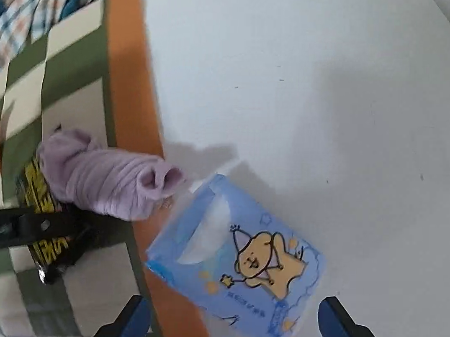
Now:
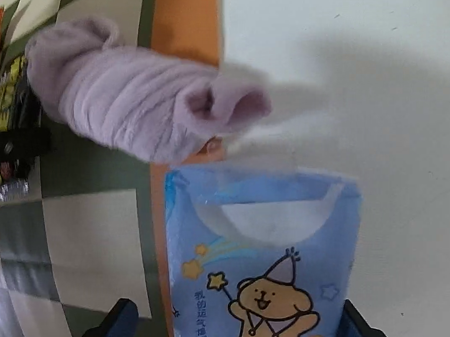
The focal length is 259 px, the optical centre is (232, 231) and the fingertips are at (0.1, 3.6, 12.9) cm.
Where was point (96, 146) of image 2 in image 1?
[94, 218]
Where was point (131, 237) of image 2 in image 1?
[128, 274]
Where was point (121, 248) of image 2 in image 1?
[123, 283]
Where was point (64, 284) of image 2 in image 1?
[84, 320]
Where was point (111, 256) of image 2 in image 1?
[117, 290]
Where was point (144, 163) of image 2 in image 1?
[126, 221]
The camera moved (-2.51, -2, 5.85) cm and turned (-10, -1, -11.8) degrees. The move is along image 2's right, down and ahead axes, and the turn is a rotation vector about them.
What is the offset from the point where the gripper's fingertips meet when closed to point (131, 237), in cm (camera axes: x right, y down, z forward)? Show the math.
Match in image 1: (128, 274)
Lens distortion: small
Without the rotation = (128, 274) rotated by (10, 1, 11.8) degrees = (132, 207)
Shift in y = 207 − 237 = -30 px
Pixels from centre = 207 − 231 = -24 px
Depth = (focal length × move down − pixels from centre × move ahead) ÷ shift = (259 × (-2) − (-24) × 5.85) ÷ (-30) = (-518 − (-140.4)) ÷ (-30) = -377.6 ÷ (-30) = 12.6 cm
Right of the camera ≈ -5.2 cm
Down from the camera ≈ 0.3 cm
From the fingertips = (right, down, depth) − fingertips = (-5.2, 0.3, 12.6) − (0.1, 3.6, 12.9) = (-5.3, -3.3, -0.3) cm
Between the fingers? no
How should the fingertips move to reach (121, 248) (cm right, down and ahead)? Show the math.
Match in image 1: (123, 283)
Lens distortion: noticeable, but triangulation still works here
Without the rotation = (123, 283) rotated by (10, 1, 11.8) degrees = (126, 215)
Shift in y = 215 − 248 = -33 px
Pixels from centre = 215 − 231 = -16 px
Depth = (focal length × move down − pixels from centre × move ahead) ÷ shift = (259 × (-2) − (-16) × 5.85) ÷ (-33) = (-518 − (-93.6)) ÷ (-33) = -424.4 ÷ (-33) = 12.9 cm
Right of the camera ≈ -5.9 cm
Down from the camera ≈ 0.9 cm
From the fingertips = (right, down, depth) − fingertips = (-5.9, 0.9, 12.9) − (0.1, 3.6, 12.9) = (-6.0, -2.7, 0.0) cm
Between the fingers? no
